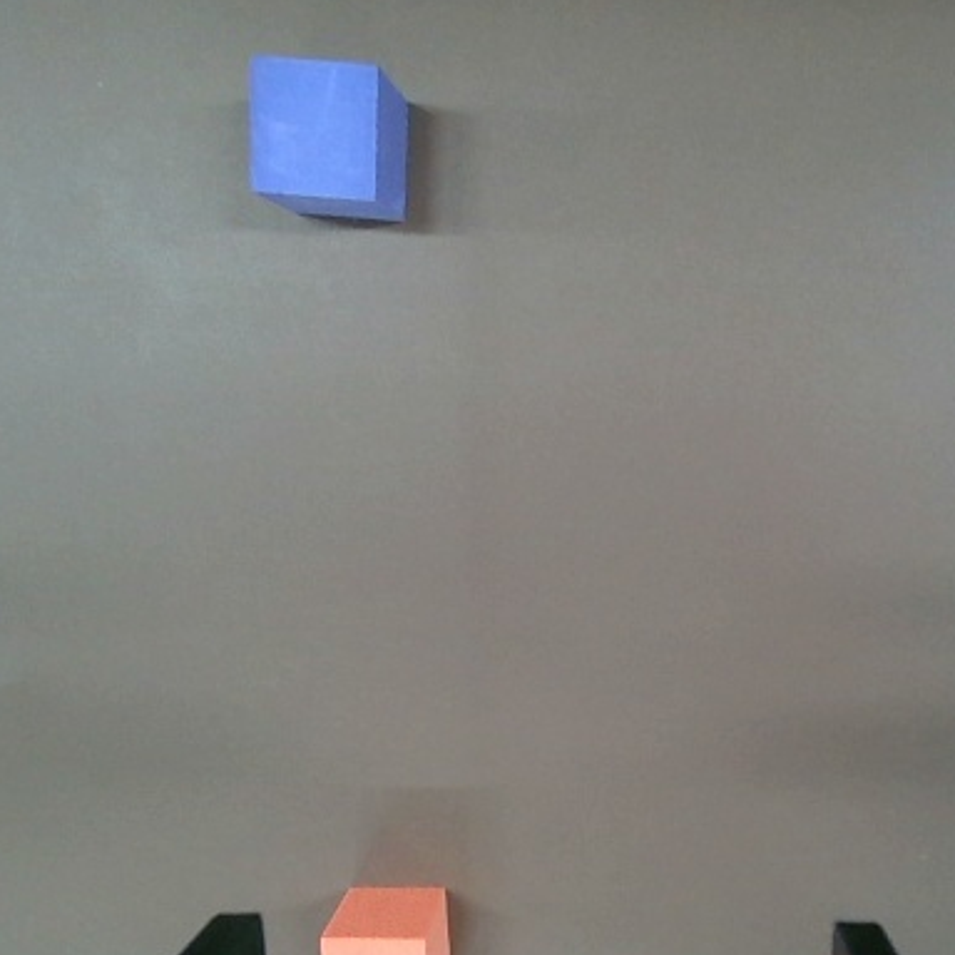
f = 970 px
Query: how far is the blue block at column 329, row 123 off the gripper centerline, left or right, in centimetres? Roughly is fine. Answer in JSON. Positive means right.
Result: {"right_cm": -12}
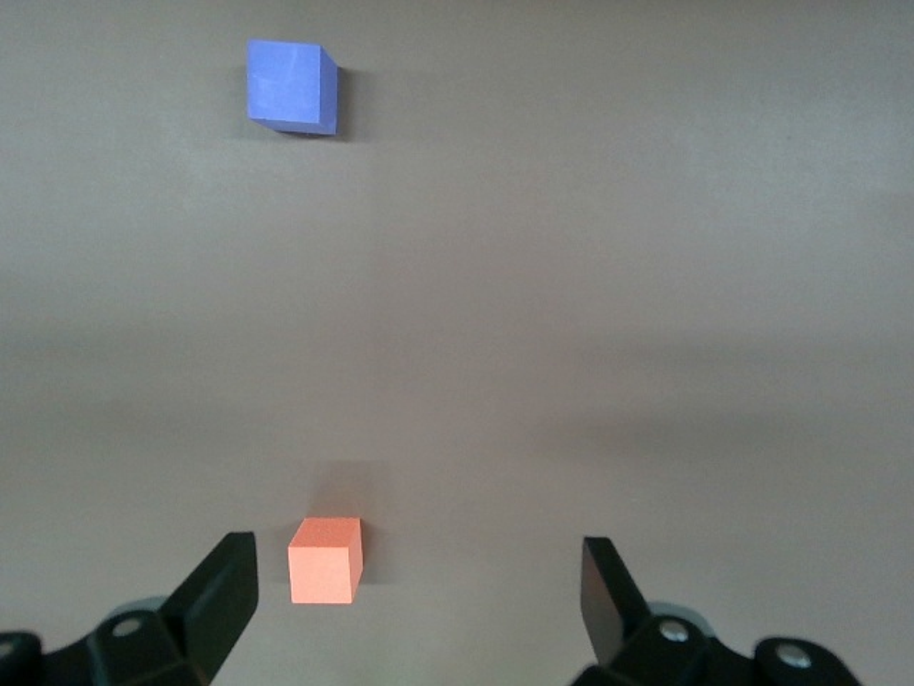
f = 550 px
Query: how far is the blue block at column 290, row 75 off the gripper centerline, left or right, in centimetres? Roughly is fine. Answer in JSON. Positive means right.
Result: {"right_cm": -12}
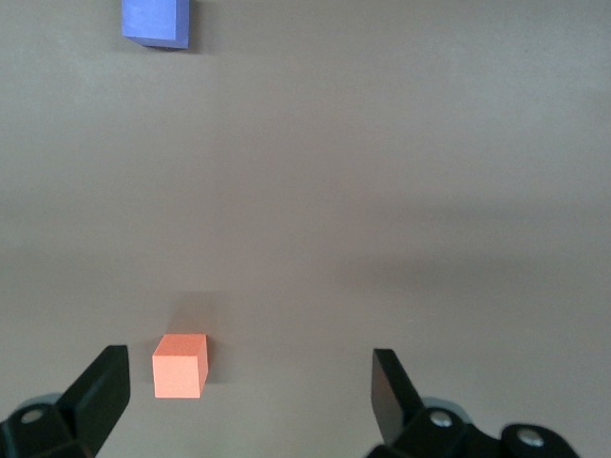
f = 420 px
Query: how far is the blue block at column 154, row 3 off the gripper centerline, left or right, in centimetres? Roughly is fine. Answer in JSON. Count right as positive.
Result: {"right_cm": -12}
